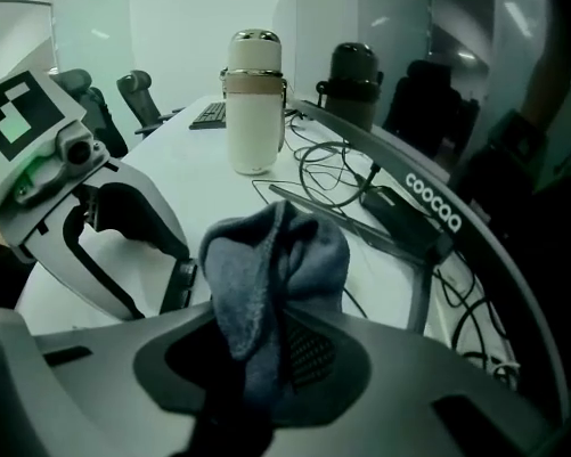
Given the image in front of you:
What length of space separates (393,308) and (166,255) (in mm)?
231

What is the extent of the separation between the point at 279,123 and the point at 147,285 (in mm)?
273

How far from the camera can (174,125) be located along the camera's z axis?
45.0 centimetres

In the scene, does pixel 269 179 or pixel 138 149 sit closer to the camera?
pixel 269 179

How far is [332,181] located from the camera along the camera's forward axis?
0.952ft

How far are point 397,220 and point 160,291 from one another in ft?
0.91

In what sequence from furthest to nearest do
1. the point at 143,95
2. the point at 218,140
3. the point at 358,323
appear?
the point at 143,95 → the point at 218,140 → the point at 358,323

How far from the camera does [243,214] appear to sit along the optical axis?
0.683 feet

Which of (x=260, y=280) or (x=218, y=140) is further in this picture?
(x=218, y=140)

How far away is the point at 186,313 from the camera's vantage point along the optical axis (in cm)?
7.4

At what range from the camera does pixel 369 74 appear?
192mm

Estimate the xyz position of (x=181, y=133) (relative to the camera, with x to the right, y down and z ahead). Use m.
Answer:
(-0.294, -0.275, 0.395)

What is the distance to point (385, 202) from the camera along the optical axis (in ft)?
0.74

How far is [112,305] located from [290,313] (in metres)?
0.11

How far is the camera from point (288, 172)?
0.967 ft

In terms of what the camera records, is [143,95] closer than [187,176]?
No

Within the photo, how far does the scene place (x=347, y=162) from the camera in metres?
0.35

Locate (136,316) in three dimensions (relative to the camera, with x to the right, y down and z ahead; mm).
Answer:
(-98, 63, 84)

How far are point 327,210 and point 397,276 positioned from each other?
10.9cm

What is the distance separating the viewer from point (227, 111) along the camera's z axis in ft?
0.69

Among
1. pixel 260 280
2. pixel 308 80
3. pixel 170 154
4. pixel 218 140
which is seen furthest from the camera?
pixel 218 140

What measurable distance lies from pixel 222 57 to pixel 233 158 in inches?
63.93

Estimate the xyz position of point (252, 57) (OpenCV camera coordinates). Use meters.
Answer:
(-0.032, -0.210, 0.151)
